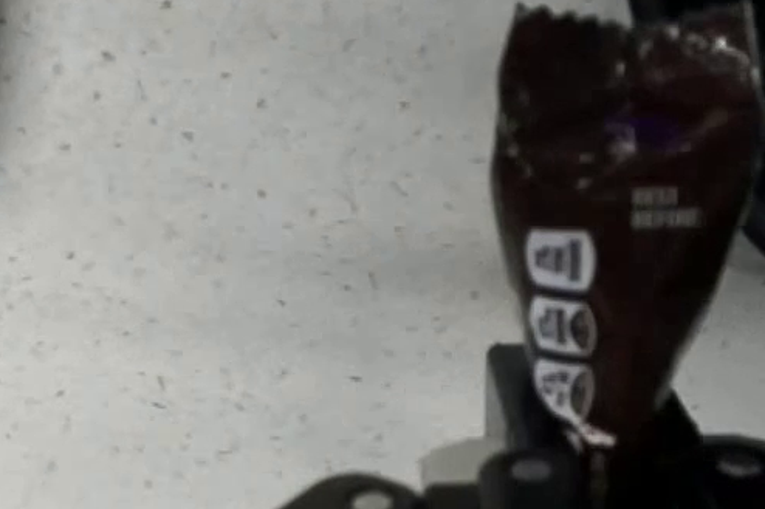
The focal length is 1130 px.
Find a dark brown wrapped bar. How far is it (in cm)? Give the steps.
Pixel: (626, 160)
Edge pixels: (626, 26), (635, 440)
Span in pixels = sqrt((635 - 626)^2 + (440 - 26)^2) = 414 px
Real span: about 5.0 cm
Distance from the camera = focal length * real span / span in pixels = 1130 * 5.0 / 414 = 13.6 cm
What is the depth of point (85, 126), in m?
0.29
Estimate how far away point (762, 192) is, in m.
0.24
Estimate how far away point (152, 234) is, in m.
0.30
